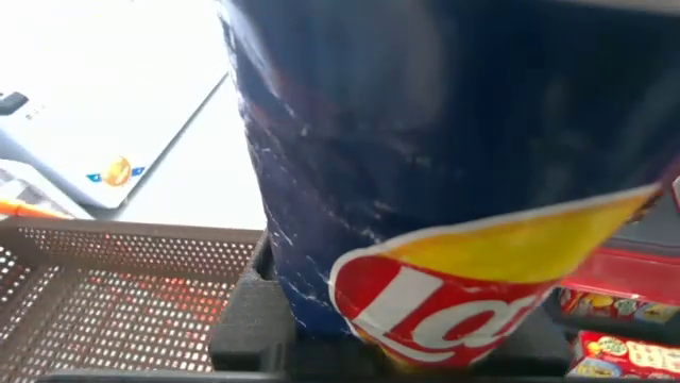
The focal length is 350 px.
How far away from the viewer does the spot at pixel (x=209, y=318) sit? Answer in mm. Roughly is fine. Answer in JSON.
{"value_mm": 419}
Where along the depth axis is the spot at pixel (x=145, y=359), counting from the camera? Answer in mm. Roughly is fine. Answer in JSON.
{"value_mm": 398}
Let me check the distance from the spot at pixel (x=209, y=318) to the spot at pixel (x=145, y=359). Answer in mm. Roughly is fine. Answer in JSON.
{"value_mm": 82}
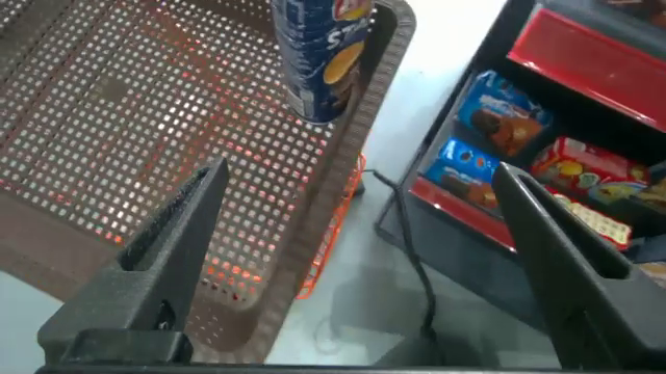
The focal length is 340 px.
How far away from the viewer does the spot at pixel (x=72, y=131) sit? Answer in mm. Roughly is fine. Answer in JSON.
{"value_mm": 348}
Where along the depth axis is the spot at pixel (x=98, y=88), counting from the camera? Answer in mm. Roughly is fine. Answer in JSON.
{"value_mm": 361}
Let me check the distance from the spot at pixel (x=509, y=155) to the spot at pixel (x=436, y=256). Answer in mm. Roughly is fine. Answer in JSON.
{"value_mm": 494}
